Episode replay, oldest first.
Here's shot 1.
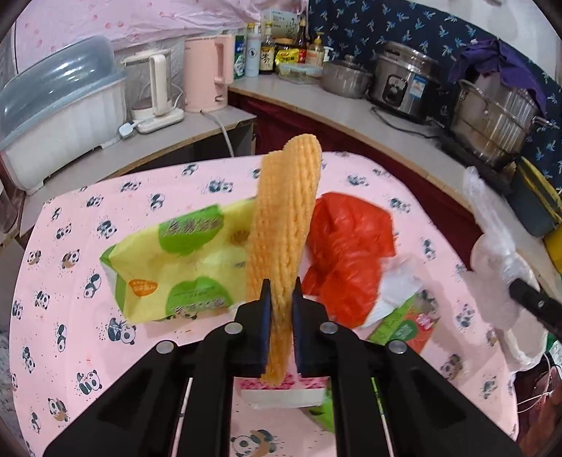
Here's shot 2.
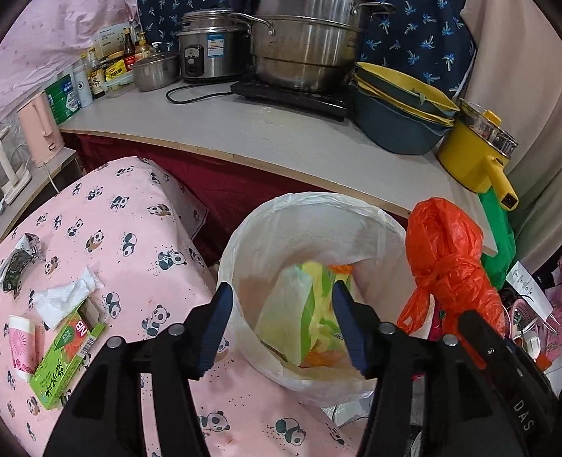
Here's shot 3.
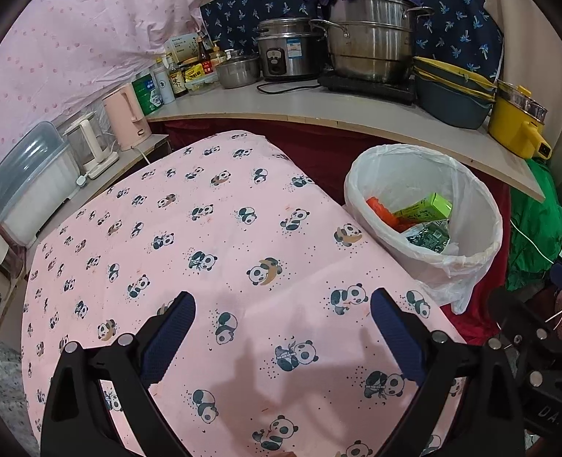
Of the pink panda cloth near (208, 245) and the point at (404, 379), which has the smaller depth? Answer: The point at (404, 379).
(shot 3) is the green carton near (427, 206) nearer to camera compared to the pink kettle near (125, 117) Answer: Yes.
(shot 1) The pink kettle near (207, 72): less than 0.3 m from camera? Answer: No.
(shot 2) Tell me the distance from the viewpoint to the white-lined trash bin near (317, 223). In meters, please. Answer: 0.33 m.
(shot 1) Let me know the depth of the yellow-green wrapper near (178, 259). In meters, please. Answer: 0.16 m.
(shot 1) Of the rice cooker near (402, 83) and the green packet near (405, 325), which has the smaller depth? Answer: The green packet.
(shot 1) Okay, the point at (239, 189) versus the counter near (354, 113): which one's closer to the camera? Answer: The point at (239, 189).
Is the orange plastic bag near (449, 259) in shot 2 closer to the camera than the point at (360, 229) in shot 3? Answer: Yes.
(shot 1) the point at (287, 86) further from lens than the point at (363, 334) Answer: Yes.
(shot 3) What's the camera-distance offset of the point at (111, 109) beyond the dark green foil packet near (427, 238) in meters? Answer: 0.24 m.
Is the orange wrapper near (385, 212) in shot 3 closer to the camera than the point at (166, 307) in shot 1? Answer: No.
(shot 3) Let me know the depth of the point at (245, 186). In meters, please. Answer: 0.34 m.
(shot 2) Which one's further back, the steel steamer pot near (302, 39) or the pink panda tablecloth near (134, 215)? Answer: The steel steamer pot.
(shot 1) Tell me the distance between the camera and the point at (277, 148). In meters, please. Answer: 0.72 m.
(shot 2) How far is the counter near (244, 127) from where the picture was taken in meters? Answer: 0.39 m.
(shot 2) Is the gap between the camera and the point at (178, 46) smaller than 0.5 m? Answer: No.
